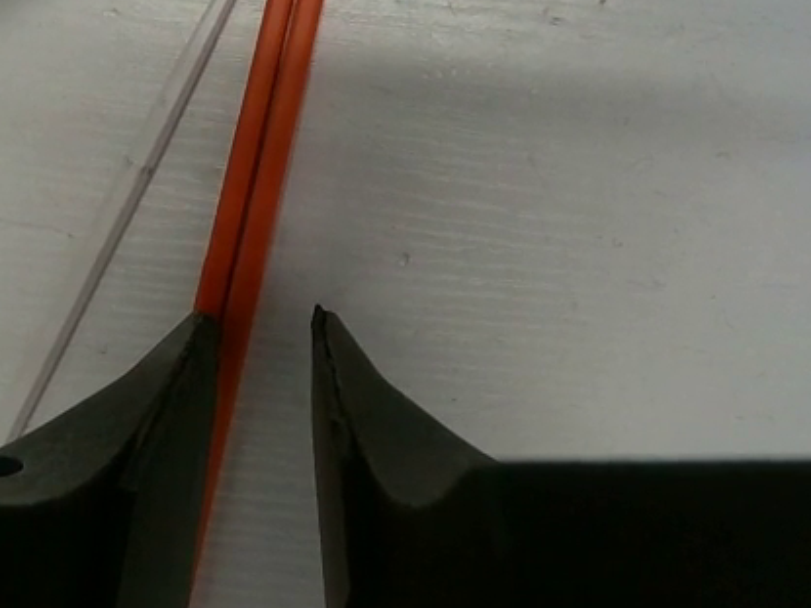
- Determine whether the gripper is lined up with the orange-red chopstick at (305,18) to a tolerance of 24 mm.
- no
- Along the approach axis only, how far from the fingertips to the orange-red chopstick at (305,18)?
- 38 mm
